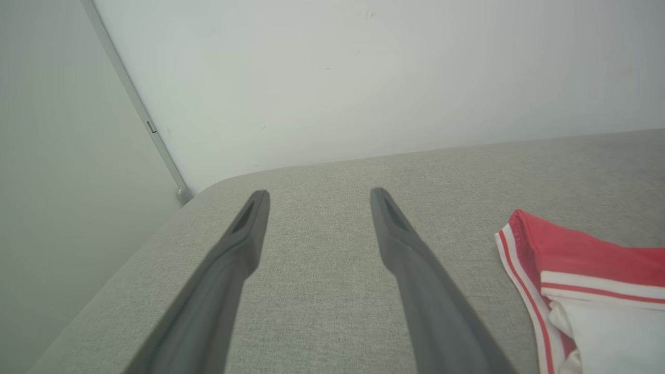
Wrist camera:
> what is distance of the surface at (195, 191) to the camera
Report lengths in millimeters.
887
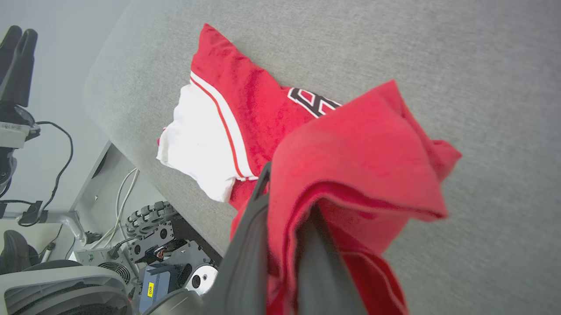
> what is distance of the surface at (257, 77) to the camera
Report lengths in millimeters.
241
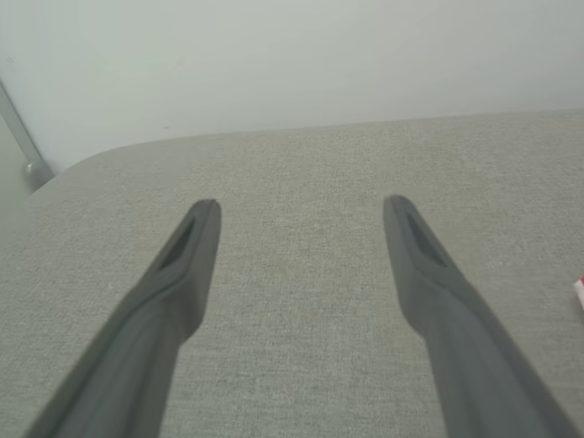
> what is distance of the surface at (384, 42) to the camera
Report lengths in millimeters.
573
